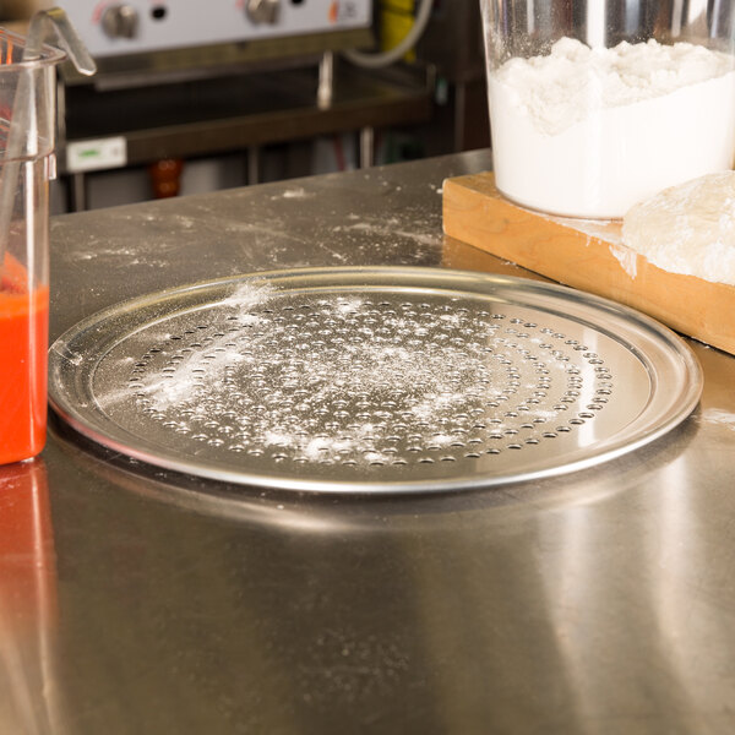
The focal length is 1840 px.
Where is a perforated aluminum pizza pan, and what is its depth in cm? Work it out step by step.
Location: (373, 380)
Edges: (49, 380), (701, 380)
Size in pixels = 701 - 49 = 652 px
Real size ≈ 38.0 cm
Depth = focal length × real size / size in pixels = 1840 × 38.0 / 652 = 107.2 cm
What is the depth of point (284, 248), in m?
1.24
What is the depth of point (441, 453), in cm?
101.7
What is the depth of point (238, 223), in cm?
127.9
